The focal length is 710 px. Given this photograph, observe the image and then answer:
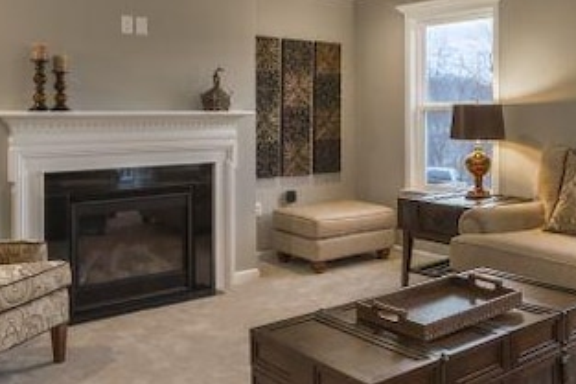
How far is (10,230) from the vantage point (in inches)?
172

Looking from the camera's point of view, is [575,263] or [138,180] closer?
[575,263]

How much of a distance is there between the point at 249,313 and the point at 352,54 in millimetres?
2895

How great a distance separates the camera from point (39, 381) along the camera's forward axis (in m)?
3.43

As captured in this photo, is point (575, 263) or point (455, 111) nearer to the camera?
point (575, 263)

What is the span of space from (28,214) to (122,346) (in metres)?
1.01

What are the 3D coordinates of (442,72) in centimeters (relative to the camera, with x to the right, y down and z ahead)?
(126, -98, 574)

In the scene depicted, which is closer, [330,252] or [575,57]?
[575,57]

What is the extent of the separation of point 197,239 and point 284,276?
807 millimetres

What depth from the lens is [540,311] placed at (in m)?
2.29

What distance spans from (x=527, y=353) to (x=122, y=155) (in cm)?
316

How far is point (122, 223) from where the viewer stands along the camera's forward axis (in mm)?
4727

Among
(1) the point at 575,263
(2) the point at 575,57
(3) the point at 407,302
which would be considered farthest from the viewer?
(2) the point at 575,57

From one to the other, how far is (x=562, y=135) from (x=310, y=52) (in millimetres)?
2337

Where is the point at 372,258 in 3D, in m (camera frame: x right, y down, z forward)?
(0.72, 0.56, 5.98)

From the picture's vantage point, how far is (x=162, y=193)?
15.9ft

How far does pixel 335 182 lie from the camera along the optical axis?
6390mm

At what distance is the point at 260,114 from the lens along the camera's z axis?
583cm

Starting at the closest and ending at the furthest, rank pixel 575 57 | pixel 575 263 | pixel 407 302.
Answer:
pixel 407 302, pixel 575 263, pixel 575 57

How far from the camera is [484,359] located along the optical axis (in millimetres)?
2020

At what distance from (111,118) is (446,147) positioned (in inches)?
103

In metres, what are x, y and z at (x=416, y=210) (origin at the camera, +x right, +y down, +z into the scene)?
(0.91, 0.13, 4.95)

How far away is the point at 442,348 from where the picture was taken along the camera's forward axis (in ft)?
6.51
